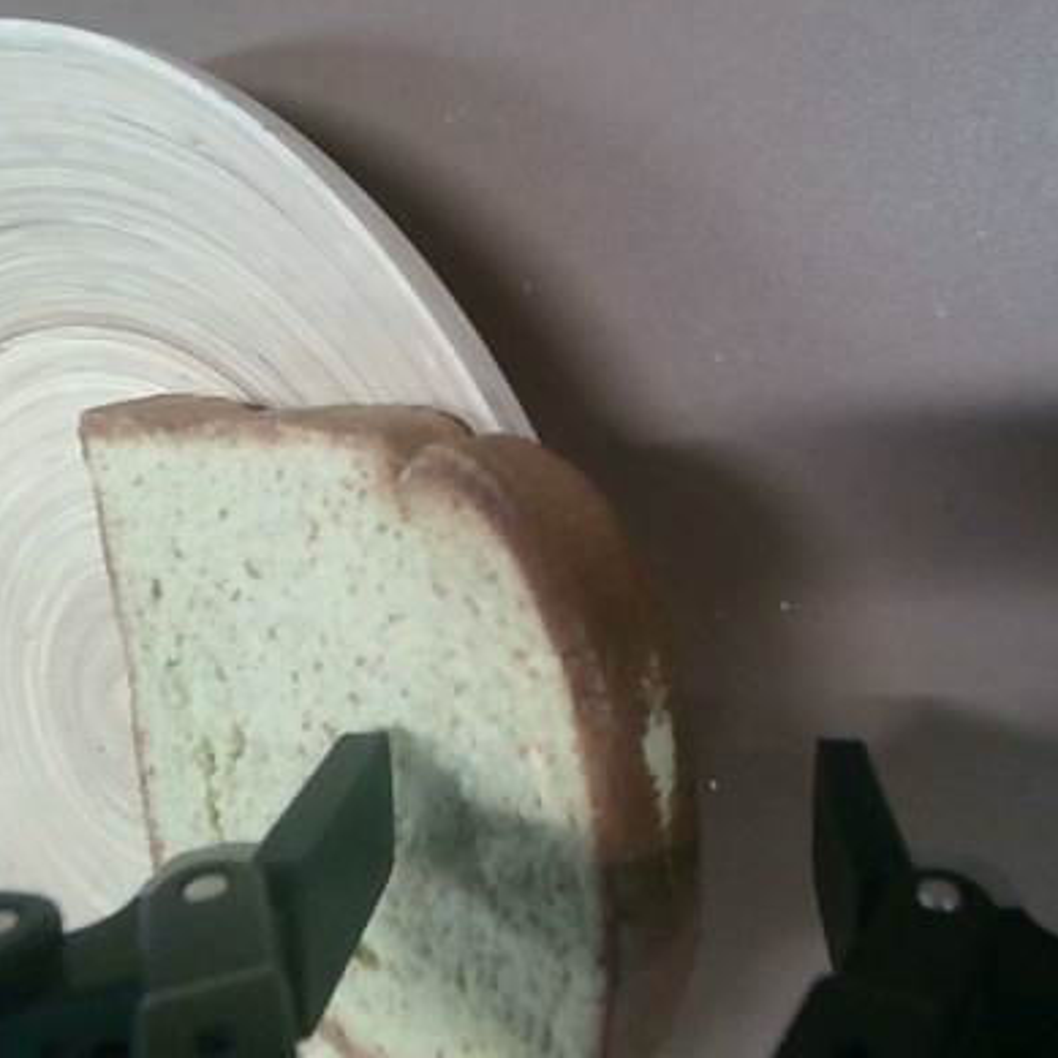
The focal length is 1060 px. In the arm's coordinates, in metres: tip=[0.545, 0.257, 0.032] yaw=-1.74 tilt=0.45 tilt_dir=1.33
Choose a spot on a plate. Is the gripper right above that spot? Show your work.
Plate: pixel (58, 227)
Spot straight below the gripper: (609, 792)
Error right in the image ≈ -0.137 m
Error up in the image ≈ 0.095 m
Image right, in the arm's axes = (cos(yaw), sin(yaw)) = (cos(-1.74), sin(-1.74)) = (-0.168, -0.986)
Image up, in the arm's axes = (-sin(yaw), cos(yaw)) = (0.986, -0.168)
Move = error right × image right + error up × image up = -0.137 × (-0.168, -0.986) + 0.095 × (0.986, -0.168) = (0.117, 0.119) m
Goal = tip + move = (0.545, 0.257) + (0.117, 0.119) = (0.662, 0.376) m
Distance to move = √(0.117² + 0.119²) = 0.167 m
Lined up (within 0.02 m)? 0.167 ≥ 0.02, so no
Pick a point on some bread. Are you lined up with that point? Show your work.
Bread: pixel (335, 569)
Spot straight below the gripper: (609, 792)
Error right in the image ≈ -0.037 m
Error up in the image ≈ 0.036 m
Image right, in the arm's axes = (cos(yaw), sin(yaw)) = (cos(-1.74), sin(-1.74)) = (-0.168, -0.986)
Image up, in the arm's axes = (-sin(yaw), cos(yaw)) = (0.986, -0.168)
Move = error right × image right + error up × image up = -0.037 × (-0.168, -0.986) + 0.036 × (0.986, -0.168) = (0.042, 0.030) m
Goal = tip + move = (0.545, 0.257) + (0.042, 0.030) = (0.587, 0.287) m
Distance to move = √(0.042² + 0.030²) = 0.052 m
Lined up (within 0.02 m)? 0.052 ≥ 0.02, so no
